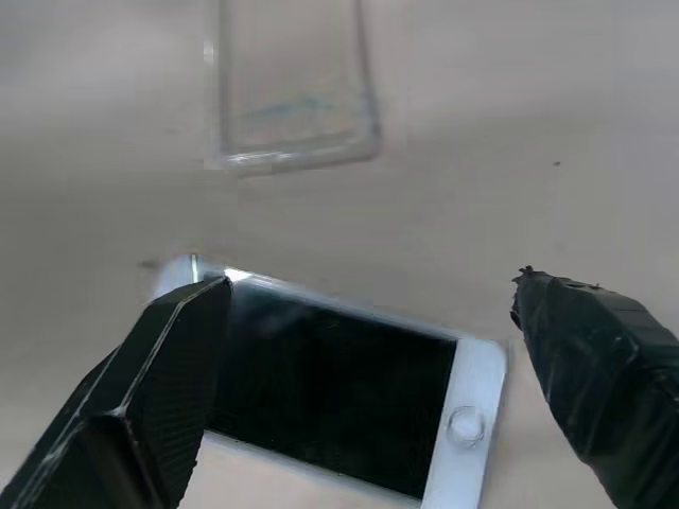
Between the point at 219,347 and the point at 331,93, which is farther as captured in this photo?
the point at 331,93

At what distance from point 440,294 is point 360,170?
5.1 cm

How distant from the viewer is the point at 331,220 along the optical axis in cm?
14.7

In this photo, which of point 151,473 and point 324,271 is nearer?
point 151,473

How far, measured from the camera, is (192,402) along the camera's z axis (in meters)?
0.08

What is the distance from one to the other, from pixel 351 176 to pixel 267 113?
4.2cm

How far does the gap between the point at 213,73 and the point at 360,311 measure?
0.11 meters

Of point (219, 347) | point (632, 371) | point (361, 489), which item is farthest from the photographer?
point (361, 489)

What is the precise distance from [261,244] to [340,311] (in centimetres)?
3.7

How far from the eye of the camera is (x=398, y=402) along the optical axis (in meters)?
0.13

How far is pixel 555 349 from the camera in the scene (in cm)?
8.2

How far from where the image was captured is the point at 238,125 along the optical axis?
0.524 feet

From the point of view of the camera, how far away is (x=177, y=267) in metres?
0.15

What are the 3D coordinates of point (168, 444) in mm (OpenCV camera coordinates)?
(-26, 30, 66)

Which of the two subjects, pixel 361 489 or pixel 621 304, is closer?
pixel 621 304

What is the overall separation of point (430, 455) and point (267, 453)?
2.03 inches

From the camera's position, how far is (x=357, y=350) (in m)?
0.14

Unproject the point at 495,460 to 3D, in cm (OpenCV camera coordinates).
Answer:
(4.8, 6.2, 12.3)

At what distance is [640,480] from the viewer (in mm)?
61

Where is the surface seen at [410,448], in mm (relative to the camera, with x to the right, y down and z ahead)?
(24, 60, 130)

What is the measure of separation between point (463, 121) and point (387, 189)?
35 millimetres

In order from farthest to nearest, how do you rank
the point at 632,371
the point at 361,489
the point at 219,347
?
the point at 361,489, the point at 219,347, the point at 632,371

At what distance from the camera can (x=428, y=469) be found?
0.416 ft
